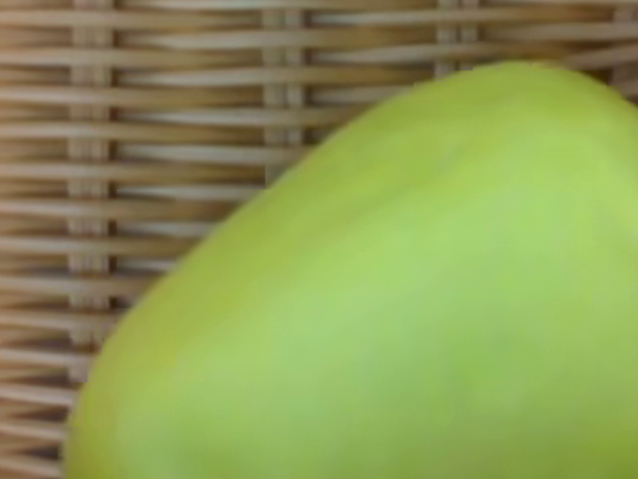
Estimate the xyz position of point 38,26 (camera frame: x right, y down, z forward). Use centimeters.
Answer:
(-3.9, -2.9, 15.5)

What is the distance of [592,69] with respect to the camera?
0.15 m

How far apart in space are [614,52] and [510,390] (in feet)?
0.22

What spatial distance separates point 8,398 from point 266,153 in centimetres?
5.1

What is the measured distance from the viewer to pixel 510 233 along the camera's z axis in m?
0.10

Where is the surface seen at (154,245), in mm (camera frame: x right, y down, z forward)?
(-23, 1, 159)

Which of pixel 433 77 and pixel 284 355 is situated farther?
pixel 433 77

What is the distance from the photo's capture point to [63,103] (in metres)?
0.16

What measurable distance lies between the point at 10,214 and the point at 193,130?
0.094 feet

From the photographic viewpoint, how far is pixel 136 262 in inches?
6.29

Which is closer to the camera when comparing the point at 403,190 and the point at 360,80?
the point at 403,190

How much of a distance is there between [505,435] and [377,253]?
2.0 centimetres

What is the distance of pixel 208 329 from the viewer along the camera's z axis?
0.10m

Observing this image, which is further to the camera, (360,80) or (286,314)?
(360,80)

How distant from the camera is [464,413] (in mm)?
101

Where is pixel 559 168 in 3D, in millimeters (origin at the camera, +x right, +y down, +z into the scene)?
(22, -7, 102)

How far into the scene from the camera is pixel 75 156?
15.7 centimetres

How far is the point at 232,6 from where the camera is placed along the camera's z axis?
0.15 m

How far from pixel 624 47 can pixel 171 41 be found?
62 millimetres

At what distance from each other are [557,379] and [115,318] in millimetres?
78

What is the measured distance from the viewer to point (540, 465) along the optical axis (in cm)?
10.2
